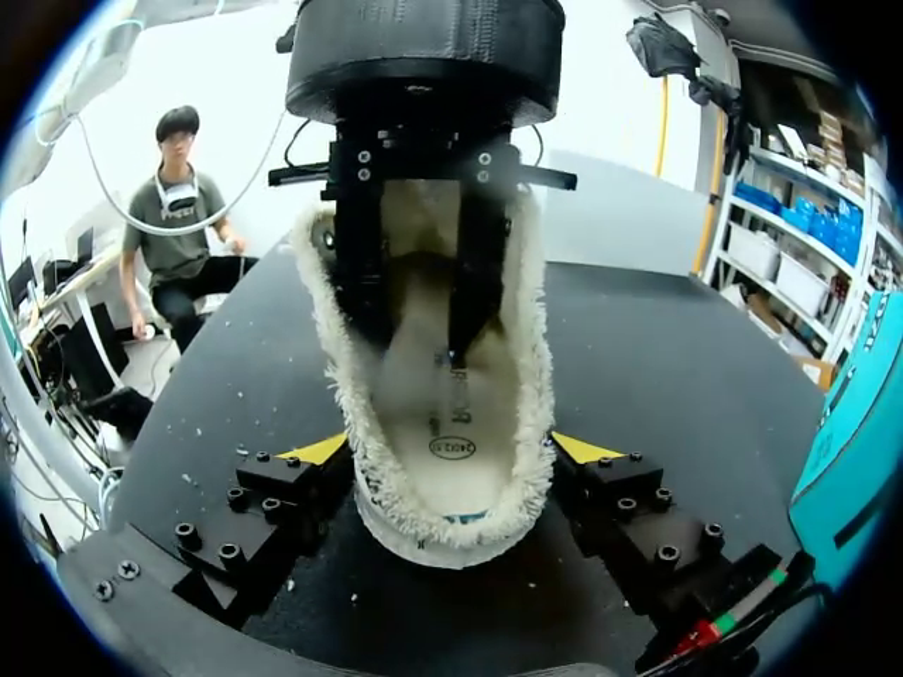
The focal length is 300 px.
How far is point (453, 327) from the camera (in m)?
0.149
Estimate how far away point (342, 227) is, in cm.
11.5
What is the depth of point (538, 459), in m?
0.087
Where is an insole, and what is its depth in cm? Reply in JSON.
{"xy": [446, 419], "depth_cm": 12.2}
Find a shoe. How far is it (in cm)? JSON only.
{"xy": [453, 459], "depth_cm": 10.7}
